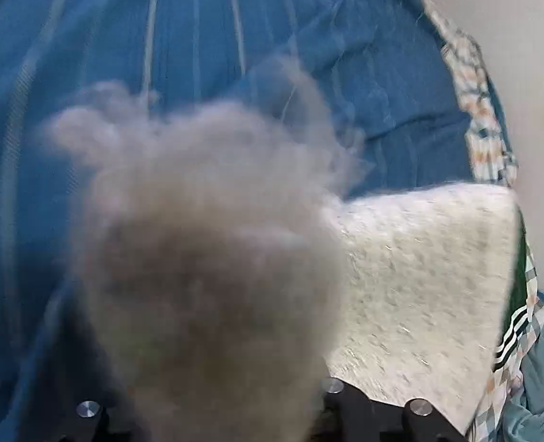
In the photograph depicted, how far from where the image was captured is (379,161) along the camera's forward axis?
28.3cm

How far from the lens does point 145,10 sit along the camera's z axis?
0.519 feet

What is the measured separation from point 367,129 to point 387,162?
0.04 metres

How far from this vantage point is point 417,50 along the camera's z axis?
425mm

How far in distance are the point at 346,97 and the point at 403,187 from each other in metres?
0.12

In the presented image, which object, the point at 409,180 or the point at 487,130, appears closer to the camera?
the point at 409,180

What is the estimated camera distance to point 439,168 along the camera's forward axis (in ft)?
1.28

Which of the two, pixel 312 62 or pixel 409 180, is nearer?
pixel 312 62

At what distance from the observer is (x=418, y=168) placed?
343 millimetres

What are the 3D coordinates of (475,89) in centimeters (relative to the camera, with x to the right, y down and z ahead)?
(63.5, -42.7, 67.9)

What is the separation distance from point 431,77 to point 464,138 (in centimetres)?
15.9

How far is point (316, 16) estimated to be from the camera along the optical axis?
0.26 metres

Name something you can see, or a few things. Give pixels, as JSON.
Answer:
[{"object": "garment", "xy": [202, 239]}, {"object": "bedspread", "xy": [11, 120]}]

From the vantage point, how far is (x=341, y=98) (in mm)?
256

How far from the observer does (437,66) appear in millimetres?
481

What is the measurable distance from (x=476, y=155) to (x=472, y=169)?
3.08 inches

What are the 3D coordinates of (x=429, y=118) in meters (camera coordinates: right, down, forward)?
(0.246, -0.165, 0.391)

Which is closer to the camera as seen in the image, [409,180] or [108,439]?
[108,439]
